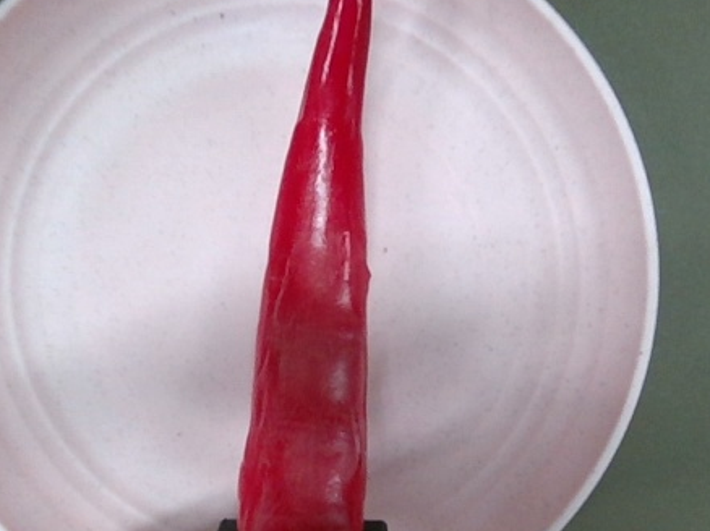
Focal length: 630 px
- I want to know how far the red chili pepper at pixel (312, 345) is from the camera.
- Roughly 5.4 inches.
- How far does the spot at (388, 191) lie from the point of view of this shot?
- Close to 7.1 inches.
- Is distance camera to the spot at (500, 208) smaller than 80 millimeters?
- Nope.
